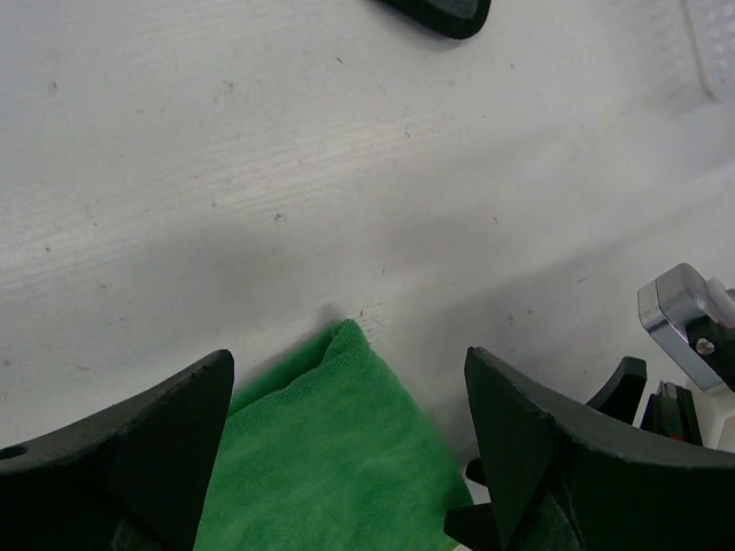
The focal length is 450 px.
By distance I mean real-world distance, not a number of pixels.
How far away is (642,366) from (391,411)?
133 millimetres

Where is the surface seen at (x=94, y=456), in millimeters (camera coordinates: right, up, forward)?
(-45, -29, 71)

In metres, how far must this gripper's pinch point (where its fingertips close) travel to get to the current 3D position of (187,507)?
0.063

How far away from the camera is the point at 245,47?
0.220 m

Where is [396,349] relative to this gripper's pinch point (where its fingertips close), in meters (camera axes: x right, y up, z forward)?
(0.021, -0.017, 0.117)

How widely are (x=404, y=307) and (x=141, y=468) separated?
0.190m

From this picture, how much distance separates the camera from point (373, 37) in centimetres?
24.0

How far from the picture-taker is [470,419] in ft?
0.945

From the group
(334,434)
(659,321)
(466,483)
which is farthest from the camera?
(466,483)

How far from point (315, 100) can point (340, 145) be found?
0.026 m

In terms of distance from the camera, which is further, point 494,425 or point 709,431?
point 709,431

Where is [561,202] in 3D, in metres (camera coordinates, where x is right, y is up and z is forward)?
(0.122, 0.050, 0.293)

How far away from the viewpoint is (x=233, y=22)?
217mm

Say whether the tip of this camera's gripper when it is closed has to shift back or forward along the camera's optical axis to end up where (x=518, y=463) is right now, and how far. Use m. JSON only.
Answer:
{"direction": "back", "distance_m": 0.050}

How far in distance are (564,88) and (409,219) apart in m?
0.136

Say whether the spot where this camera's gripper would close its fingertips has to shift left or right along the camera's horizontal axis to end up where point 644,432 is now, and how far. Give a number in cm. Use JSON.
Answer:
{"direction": "right", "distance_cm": 5.7}

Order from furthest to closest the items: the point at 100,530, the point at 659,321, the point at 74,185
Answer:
the point at 74,185 → the point at 659,321 → the point at 100,530

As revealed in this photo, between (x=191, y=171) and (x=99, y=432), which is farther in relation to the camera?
(x=191, y=171)

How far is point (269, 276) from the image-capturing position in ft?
0.776

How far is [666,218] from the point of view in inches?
12.79

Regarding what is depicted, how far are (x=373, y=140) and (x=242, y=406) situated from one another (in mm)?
158

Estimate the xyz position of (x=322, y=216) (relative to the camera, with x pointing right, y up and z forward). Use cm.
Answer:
(-2.9, 3.4, 24.2)

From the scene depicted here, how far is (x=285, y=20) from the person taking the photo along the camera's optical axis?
0.225 meters

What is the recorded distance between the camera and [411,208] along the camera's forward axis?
259 millimetres

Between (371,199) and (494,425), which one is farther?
(371,199)

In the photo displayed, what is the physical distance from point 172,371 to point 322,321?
8.0cm

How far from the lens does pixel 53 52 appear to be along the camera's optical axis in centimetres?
19.5
